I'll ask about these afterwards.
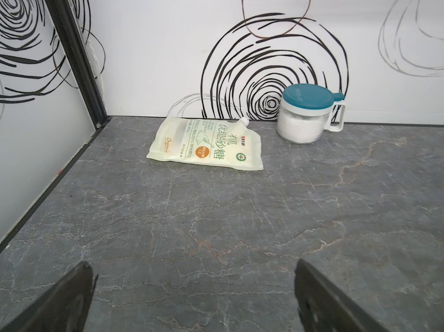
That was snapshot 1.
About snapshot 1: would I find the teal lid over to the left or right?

Right.

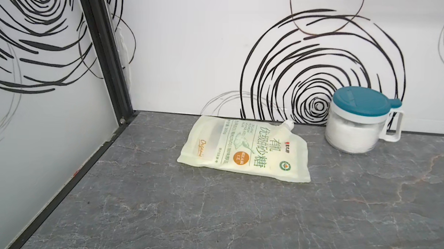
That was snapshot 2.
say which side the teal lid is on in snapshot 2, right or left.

Right.

